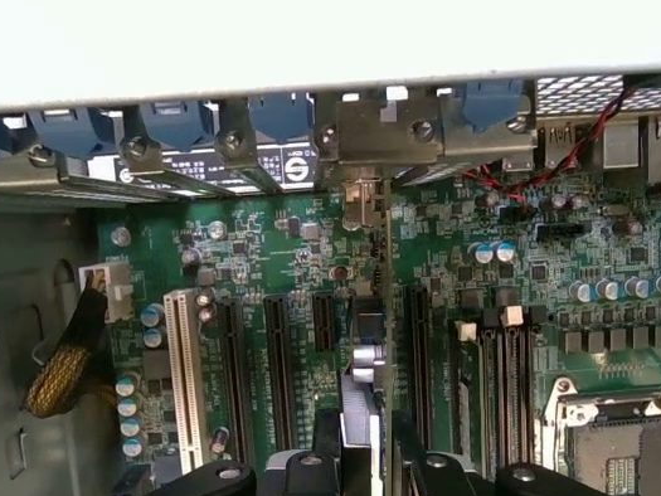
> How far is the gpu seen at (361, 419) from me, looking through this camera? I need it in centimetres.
roughly 12.6 cm
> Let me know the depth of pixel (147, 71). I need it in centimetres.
roughly 6.3 cm
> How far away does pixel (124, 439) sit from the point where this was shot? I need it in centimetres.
roughly 21.4 cm
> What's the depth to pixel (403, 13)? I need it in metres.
roughly 0.065 m
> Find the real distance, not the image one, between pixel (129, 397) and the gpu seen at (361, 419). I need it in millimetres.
roughly 133 mm
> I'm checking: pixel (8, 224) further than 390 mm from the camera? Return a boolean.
false
